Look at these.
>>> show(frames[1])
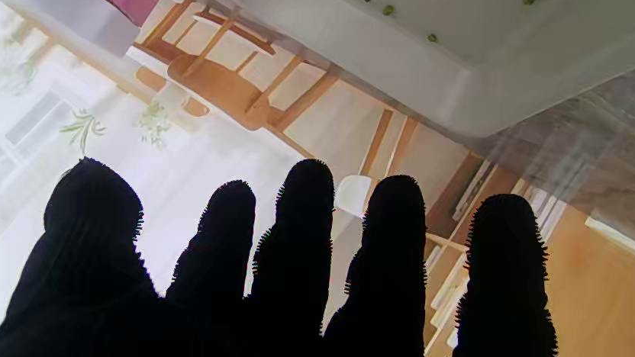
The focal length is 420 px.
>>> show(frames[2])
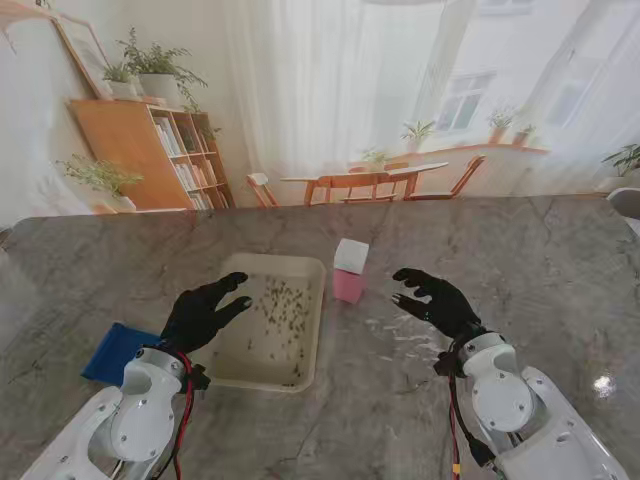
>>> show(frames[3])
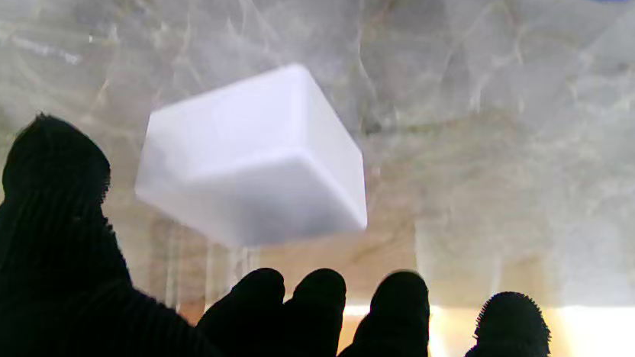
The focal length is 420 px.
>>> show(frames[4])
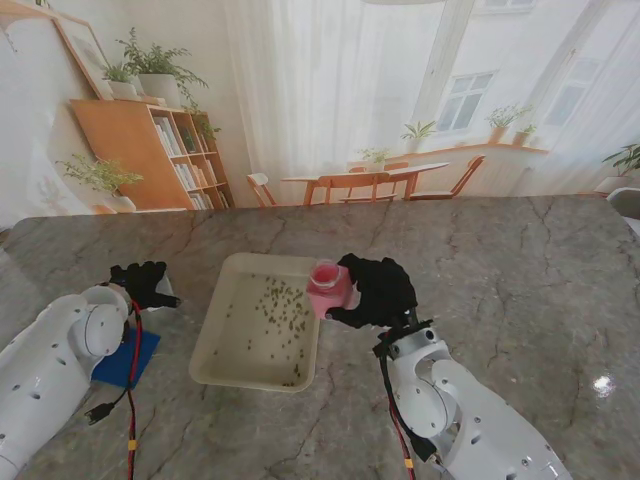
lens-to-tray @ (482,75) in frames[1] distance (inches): 10.7
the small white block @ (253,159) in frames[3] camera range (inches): 4.3
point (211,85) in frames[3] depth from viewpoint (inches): 4.8
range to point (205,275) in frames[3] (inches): 12.0
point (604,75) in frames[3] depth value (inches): 5.0
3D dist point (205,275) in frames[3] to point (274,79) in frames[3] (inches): 8.8
